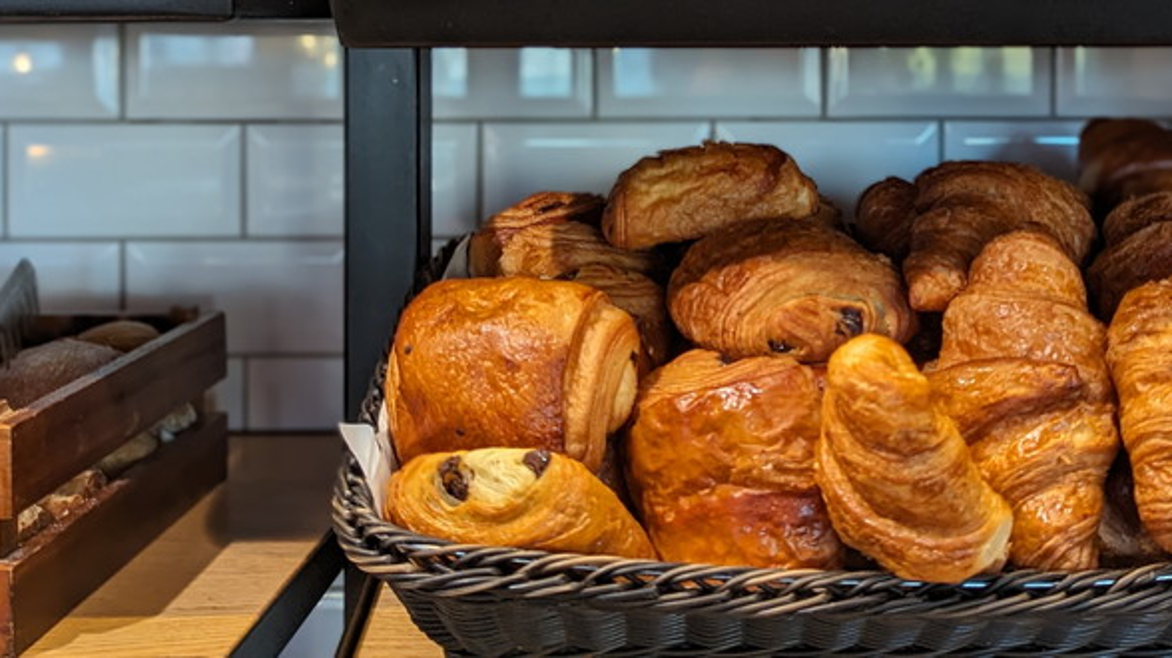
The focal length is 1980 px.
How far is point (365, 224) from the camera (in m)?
0.911
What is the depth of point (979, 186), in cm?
88.9
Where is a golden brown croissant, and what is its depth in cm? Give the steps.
Pixel: (1031, 397)
Edges: (1003, 234), (1063, 569)
Size in the image = √((1063 − 1003)² + (569 − 234)²) = 340 px
Physical size ≈ 13.0 cm
Distance from the camera = focal length × physical size ÷ size in the image = 1980 × 13.0 ÷ 340 = 75.7 cm
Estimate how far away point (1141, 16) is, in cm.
76.4
